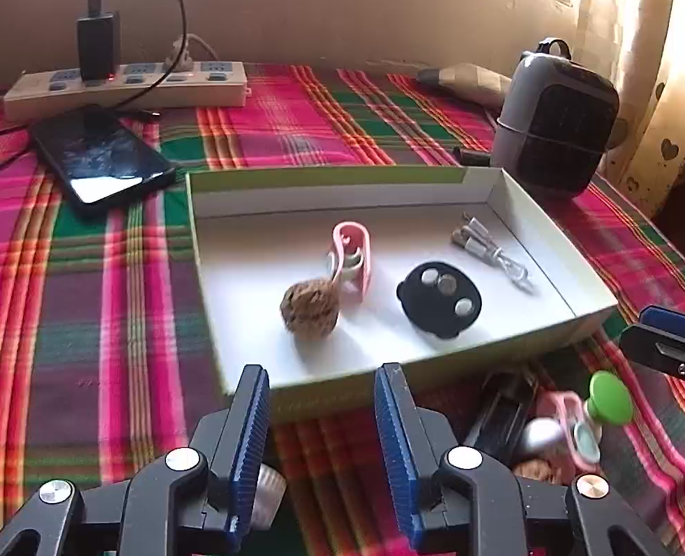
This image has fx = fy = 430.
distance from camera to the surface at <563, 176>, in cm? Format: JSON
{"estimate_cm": 36.0}
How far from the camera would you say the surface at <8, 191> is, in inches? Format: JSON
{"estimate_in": 9.5}
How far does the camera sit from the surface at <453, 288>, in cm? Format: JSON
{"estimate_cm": 22.4}
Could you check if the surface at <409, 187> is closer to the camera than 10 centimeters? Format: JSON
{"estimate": false}
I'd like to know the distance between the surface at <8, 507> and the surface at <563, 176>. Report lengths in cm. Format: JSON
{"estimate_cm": 46.1}
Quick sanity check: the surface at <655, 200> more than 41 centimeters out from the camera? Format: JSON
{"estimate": true}
